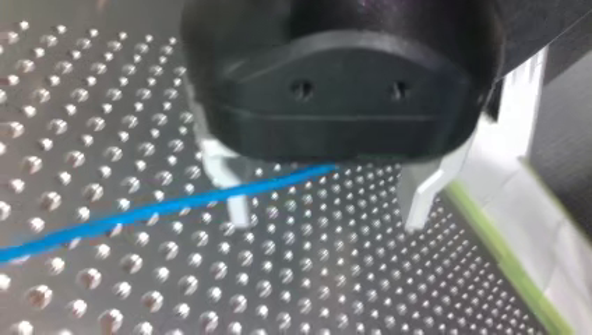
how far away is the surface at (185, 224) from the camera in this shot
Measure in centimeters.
I'd say 22.1 centimeters.

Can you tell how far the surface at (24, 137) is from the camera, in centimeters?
Approximately 19.3 centimeters.

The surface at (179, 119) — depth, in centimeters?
Depth: 26.1 centimeters.

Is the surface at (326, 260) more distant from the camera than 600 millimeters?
Nope.

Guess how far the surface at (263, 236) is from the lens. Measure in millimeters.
Depth: 251 millimeters.

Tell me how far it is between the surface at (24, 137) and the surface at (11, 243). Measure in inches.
The distance is about 2.1 inches.

